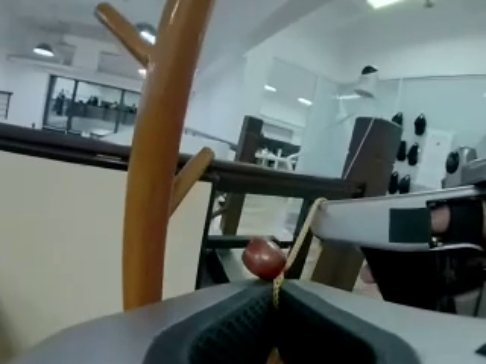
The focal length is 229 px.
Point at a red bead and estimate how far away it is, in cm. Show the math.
Location: (264, 259)
Endpoints: (243, 251), (285, 265)
Apparent size = √((285 - 243)² + (265 - 251)²) = 44 px
Real size ≈ 2.1 cm
Depth = focal length × real size / apparent size = 229 × 2.1 / 44 = 10.9 cm
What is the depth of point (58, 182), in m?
0.35
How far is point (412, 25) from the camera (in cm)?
254.8
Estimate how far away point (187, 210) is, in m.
0.48
